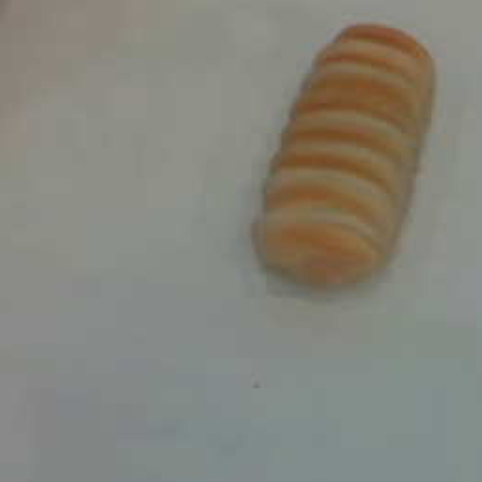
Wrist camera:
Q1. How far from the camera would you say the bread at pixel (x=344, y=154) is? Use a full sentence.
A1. The camera sees the bread at pixel (x=344, y=154) at a depth of 0.501 metres.

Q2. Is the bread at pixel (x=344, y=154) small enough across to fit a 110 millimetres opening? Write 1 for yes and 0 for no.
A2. 1

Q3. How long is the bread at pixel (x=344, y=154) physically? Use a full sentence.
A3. Lengthwise, the bread at pixel (x=344, y=154) comes in at around 0.127 metres.

